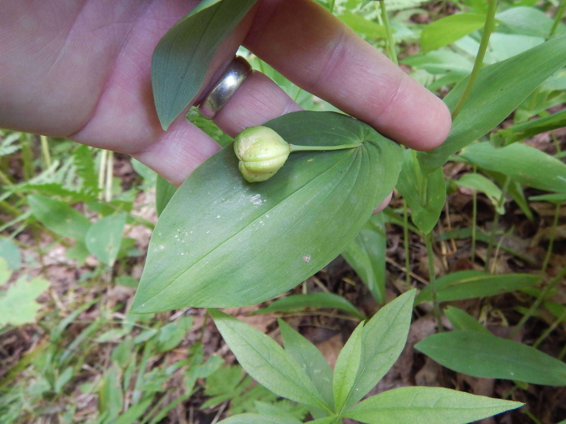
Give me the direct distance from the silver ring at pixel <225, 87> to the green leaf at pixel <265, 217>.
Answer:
About 5.5cm.
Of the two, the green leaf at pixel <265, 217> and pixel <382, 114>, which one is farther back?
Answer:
Pixel <382, 114>.
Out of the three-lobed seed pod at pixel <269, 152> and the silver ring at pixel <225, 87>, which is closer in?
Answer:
The three-lobed seed pod.
